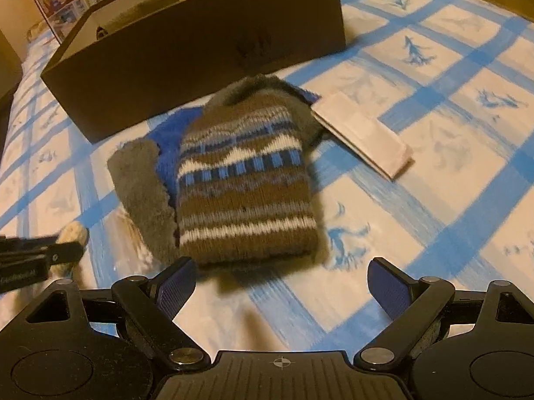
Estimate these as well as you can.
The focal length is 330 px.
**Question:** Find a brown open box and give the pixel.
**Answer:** (x=204, y=43)

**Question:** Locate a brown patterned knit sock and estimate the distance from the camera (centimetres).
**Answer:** (x=245, y=187), 21 cm

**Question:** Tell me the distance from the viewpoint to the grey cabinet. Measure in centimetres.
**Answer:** grey cabinet not visible

